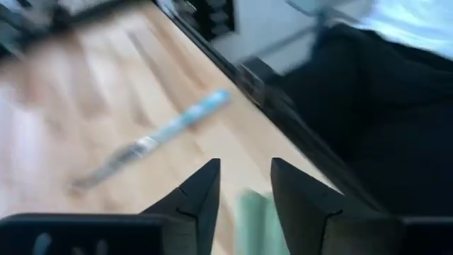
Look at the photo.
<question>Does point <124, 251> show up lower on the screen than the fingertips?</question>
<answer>Yes.</answer>
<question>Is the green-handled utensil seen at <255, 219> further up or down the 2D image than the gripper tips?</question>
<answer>The green-handled utensil seen at <255, 219> is further down in the 2D image.</answer>
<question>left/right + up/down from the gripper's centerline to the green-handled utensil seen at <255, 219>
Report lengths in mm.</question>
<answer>16 mm right and 106 mm down in the tool frame.</answer>
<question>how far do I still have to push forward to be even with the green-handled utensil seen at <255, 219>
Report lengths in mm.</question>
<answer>86 mm ahead.</answer>
